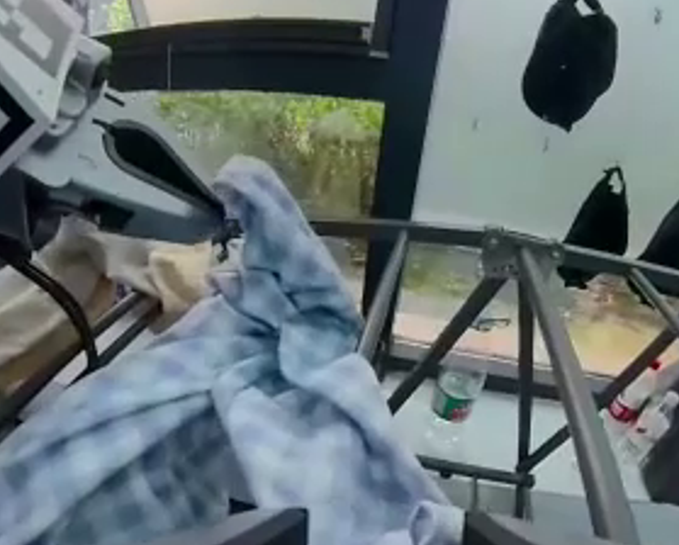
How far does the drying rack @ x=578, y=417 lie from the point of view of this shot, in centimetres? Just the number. 16.5
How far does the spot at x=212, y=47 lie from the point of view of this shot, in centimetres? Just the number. 66.2
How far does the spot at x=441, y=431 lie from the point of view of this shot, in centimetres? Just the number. 70.9
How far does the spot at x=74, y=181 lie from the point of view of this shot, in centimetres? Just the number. 18.3
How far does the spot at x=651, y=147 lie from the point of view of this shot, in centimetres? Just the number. 57.8
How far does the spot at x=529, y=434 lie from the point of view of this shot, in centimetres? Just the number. 49.2
